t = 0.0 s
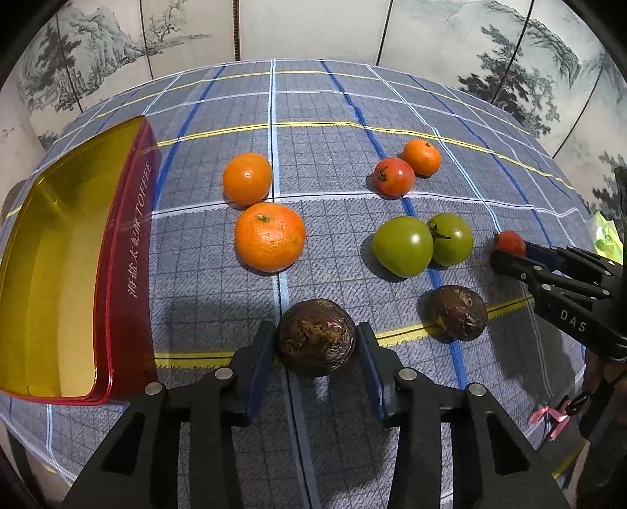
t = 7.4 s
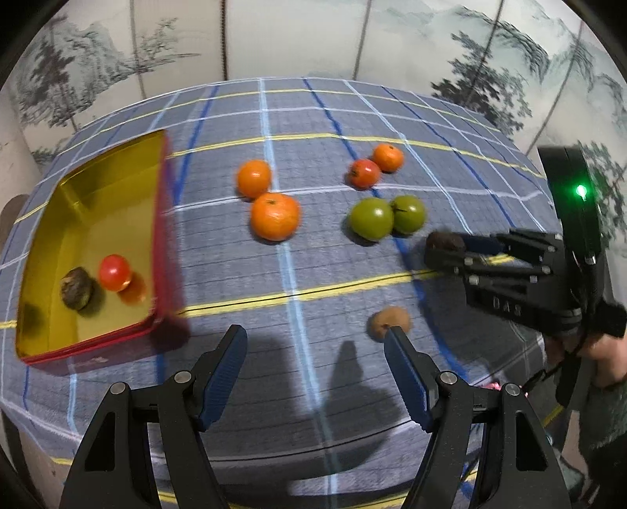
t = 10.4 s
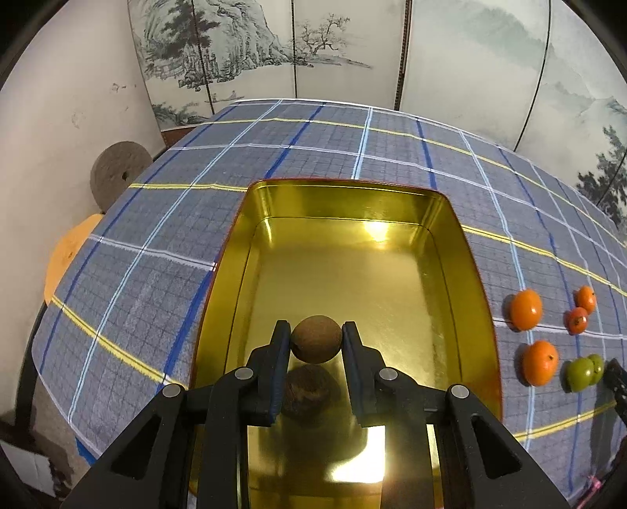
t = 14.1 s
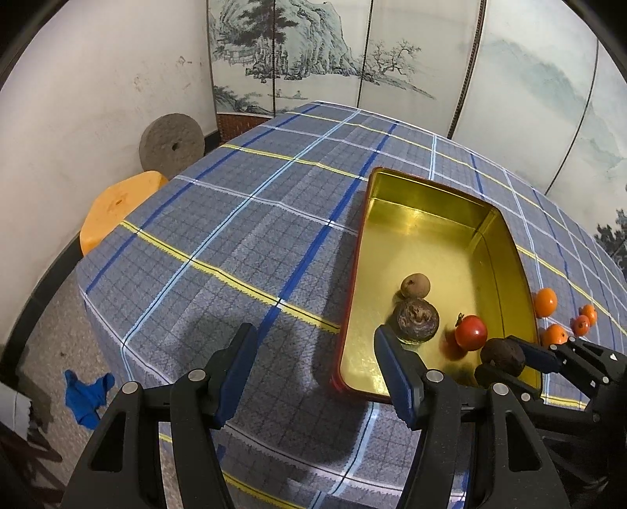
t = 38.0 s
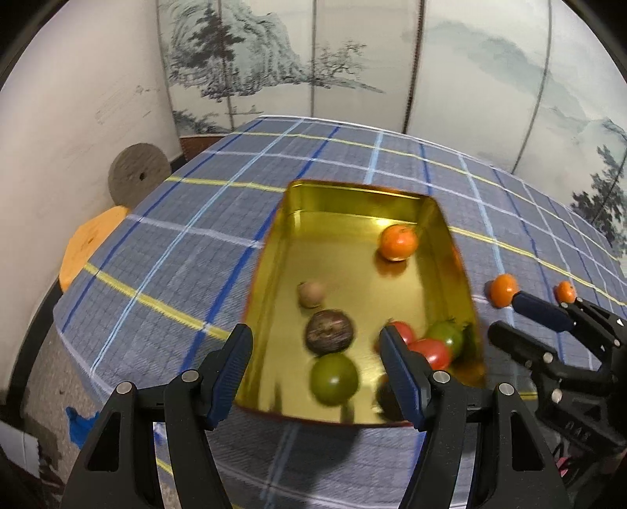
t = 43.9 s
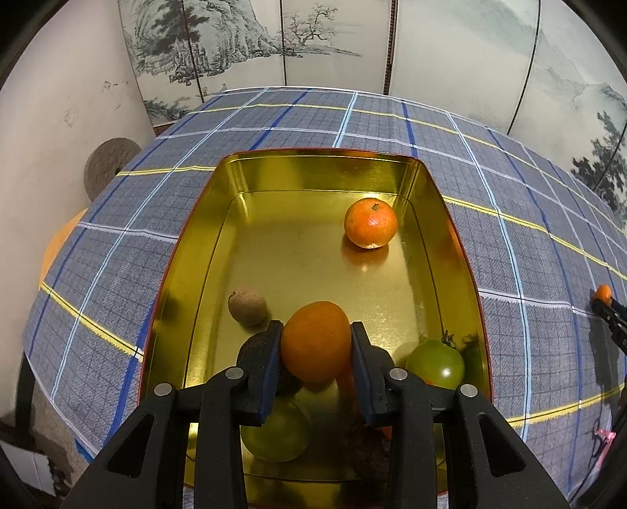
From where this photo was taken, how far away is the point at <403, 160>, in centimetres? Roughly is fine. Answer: 18 cm.
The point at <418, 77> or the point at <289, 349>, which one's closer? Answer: The point at <289, 349>.
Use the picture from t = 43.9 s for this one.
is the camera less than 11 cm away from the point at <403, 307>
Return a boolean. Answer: False
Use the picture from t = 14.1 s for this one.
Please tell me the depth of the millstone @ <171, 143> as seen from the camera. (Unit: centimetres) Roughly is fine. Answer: 114 cm.
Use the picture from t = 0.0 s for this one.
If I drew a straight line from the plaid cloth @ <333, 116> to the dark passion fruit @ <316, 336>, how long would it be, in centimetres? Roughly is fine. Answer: 25 cm.
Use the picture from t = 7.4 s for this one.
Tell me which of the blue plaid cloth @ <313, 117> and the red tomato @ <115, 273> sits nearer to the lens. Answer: The red tomato.
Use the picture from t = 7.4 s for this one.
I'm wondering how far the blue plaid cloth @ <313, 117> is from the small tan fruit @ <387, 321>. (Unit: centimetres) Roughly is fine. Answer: 32 cm.
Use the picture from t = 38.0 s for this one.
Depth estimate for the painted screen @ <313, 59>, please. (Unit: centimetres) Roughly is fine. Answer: 80 cm.
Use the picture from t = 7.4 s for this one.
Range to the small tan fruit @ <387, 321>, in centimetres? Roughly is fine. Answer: 15 cm.
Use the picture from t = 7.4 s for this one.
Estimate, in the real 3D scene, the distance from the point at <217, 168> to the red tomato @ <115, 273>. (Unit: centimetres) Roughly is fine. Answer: 16 cm.
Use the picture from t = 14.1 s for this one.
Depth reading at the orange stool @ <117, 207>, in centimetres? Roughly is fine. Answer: 51 cm.
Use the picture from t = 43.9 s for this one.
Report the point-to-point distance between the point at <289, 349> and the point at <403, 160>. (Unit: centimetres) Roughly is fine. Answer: 18 cm.
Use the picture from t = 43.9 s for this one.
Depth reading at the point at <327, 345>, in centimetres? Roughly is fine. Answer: 10 cm.
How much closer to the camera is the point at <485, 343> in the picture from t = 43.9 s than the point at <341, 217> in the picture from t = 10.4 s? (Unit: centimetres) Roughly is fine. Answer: 13 cm.
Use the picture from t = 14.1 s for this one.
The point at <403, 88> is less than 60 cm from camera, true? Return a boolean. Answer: False
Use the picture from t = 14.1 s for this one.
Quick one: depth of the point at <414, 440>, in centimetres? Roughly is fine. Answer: 13 cm.
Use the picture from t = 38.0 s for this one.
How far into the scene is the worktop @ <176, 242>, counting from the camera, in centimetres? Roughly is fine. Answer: 27 cm.
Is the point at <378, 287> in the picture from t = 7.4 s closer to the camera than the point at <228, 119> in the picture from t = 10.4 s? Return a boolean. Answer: True
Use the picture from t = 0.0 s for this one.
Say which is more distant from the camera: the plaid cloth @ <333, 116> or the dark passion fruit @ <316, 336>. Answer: The plaid cloth.
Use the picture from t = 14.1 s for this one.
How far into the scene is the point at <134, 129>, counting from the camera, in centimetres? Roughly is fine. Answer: 92 cm.
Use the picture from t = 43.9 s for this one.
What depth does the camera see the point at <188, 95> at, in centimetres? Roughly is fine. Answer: 96 cm.
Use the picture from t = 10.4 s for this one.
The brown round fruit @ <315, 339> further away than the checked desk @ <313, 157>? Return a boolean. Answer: False
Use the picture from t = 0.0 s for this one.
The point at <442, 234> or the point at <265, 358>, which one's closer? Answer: The point at <265, 358>.
